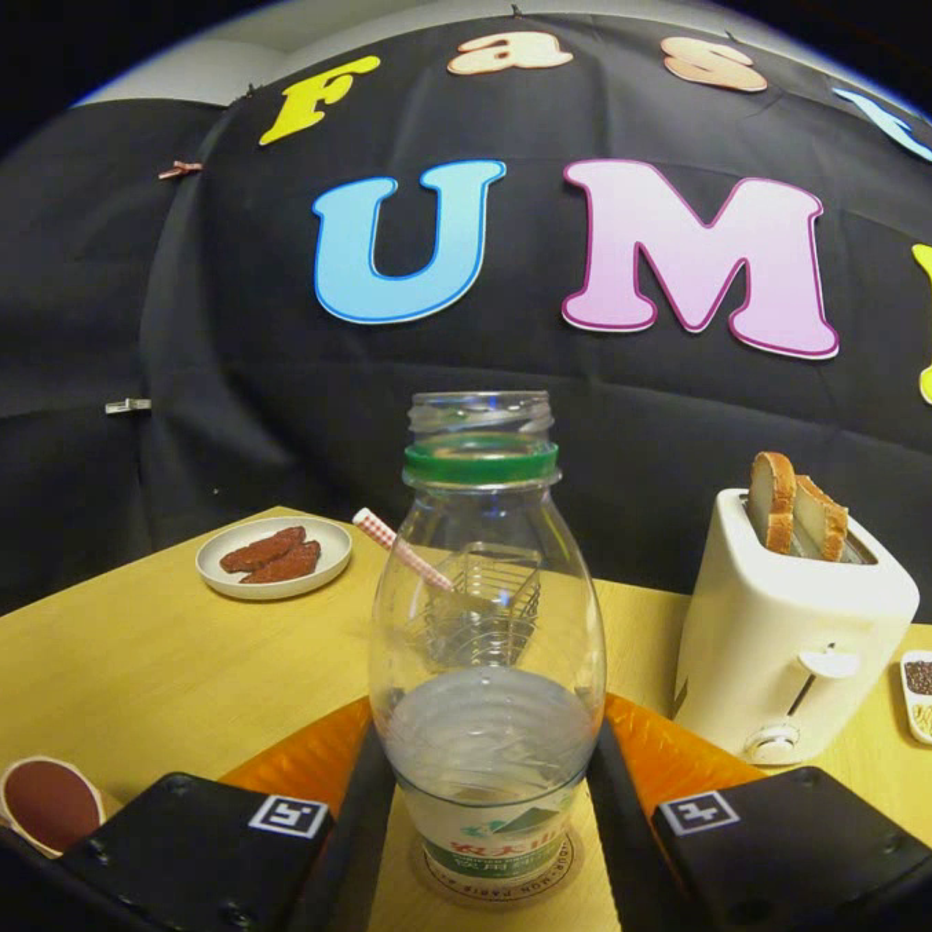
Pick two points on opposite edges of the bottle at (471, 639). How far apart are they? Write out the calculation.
Real size ≈ 5.4 cm
Endpoints: (372, 639), (602, 639)
Size in the image = 602 - 372 = 230 px
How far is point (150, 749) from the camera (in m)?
0.212
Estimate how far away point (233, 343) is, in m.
0.699
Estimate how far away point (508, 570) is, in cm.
9.1
